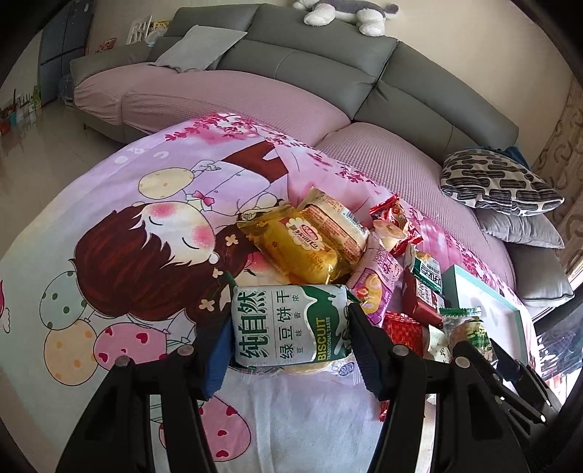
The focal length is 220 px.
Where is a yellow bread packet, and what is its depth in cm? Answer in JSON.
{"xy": [286, 238], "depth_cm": 19.8}
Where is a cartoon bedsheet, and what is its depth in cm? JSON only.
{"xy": [118, 268], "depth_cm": 16.0}
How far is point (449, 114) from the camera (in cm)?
68.2
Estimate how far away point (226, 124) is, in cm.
36.4
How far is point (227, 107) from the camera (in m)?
0.486
